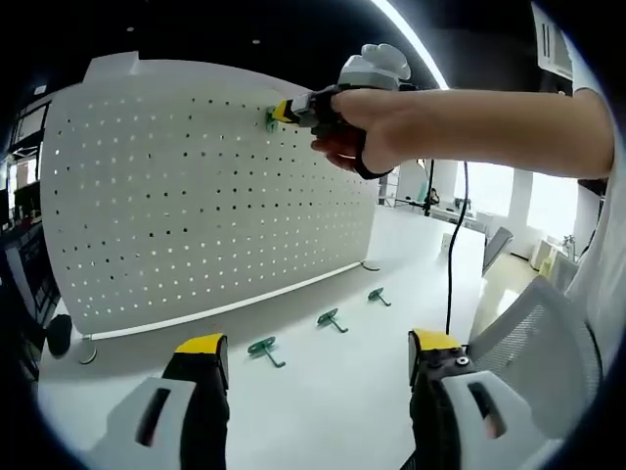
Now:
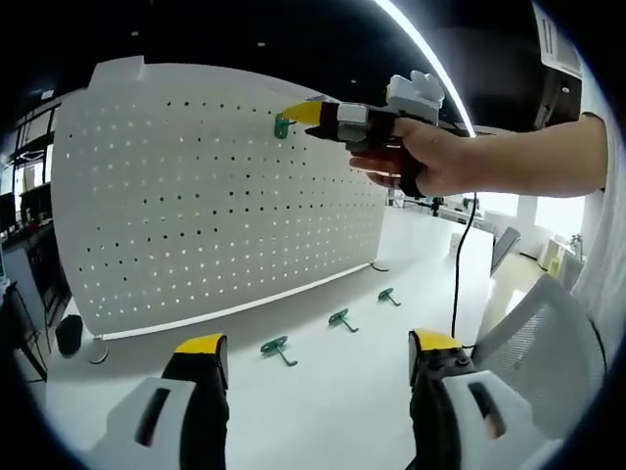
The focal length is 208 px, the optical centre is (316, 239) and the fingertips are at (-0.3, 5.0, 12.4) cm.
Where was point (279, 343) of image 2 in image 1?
[266, 344]
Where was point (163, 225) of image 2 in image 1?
[149, 223]
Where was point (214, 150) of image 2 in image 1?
[202, 146]
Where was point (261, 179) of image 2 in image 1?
[249, 176]
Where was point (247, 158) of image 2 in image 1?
[235, 154]
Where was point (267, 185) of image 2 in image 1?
[255, 182]
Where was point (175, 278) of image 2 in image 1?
[161, 277]
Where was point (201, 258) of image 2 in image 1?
[188, 257]
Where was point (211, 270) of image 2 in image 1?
[198, 269]
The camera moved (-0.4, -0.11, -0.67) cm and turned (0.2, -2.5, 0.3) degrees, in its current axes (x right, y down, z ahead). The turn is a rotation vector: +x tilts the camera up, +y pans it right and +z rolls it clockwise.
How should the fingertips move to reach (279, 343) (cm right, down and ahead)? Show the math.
Same point in image 1: (266, 344)
Lens distortion: too large to triangulate
Depth by eye: about 26.8 cm
Right of the camera: about -5.3 cm
Down from the camera: about 15.0 cm
From the fingertips = (right, down, depth) - fingertips = (-5.3, 15.0, 26.8) - (-0.3, 5.0, 12.4) = (-5.0, 10.0, 14.4) cm
Between the fingers? no
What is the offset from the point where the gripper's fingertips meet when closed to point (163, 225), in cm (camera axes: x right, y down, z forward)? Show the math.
Same point in image 1: (149, 223)
Lens distortion: too large to triangulate
Depth by eye: about 22.3 cm
Right of the camera: about -20.5 cm
Down from the camera: about -1.8 cm
From the fingertips = (right, down, depth) - fingertips = (-20.5, -1.8, 22.3) - (-0.3, 5.0, 12.4) = (-20.2, -6.8, 9.9) cm
Between the fingers? no
